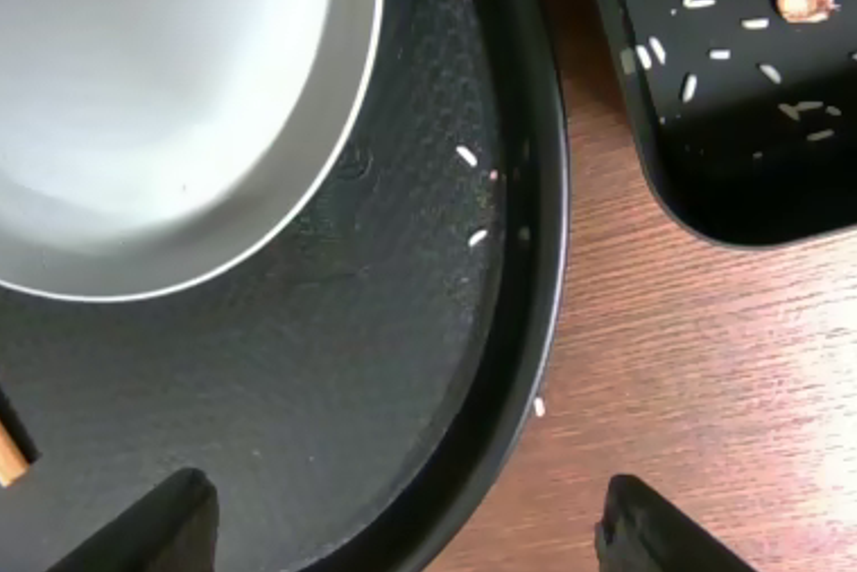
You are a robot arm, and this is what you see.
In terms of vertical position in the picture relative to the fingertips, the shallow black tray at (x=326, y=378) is further up.
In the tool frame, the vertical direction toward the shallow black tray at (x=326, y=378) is down.
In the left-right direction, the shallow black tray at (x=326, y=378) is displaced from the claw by 2.5 cm to the left.
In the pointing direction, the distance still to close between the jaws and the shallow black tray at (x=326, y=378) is 12.3 cm.
